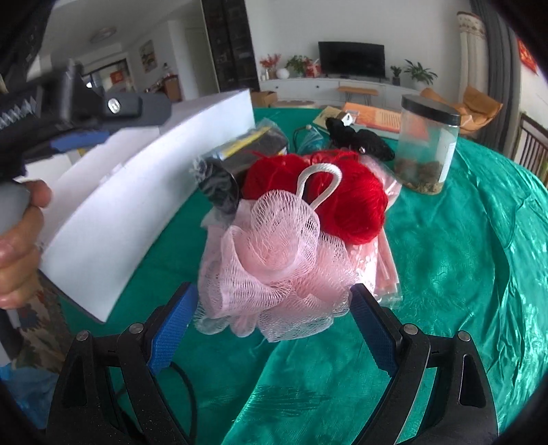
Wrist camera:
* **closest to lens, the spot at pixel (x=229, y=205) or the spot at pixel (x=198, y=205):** the spot at pixel (x=229, y=205)
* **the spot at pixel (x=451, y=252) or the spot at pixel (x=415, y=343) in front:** the spot at pixel (x=415, y=343)
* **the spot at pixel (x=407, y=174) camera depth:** 23 centimetres
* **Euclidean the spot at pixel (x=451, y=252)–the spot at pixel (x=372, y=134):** 20 centimetres
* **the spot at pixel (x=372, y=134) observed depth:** 27 centimetres
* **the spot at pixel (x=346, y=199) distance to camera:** 11 centimetres
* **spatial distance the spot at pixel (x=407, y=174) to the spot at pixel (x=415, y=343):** 24 centimetres
